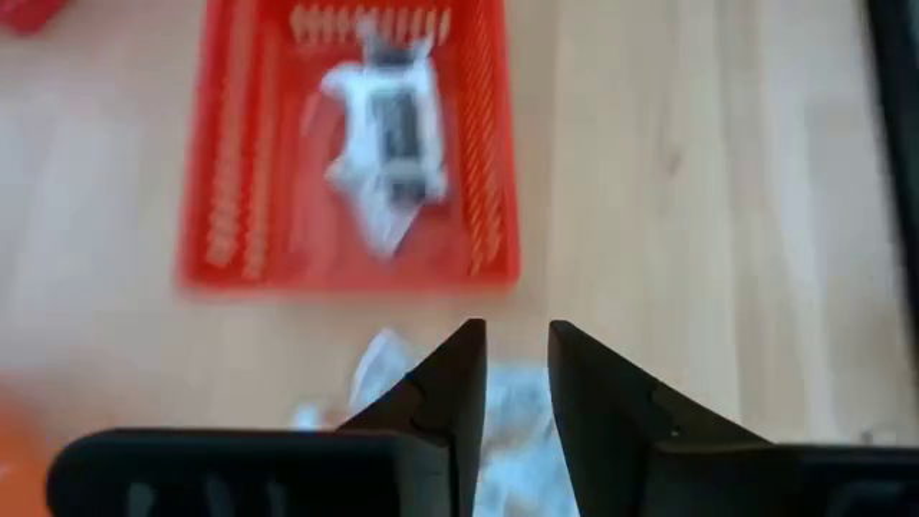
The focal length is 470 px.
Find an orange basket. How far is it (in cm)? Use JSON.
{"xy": [269, 236], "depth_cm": 20.8}
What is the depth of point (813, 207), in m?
0.250
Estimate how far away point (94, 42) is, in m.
0.236
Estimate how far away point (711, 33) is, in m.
0.278
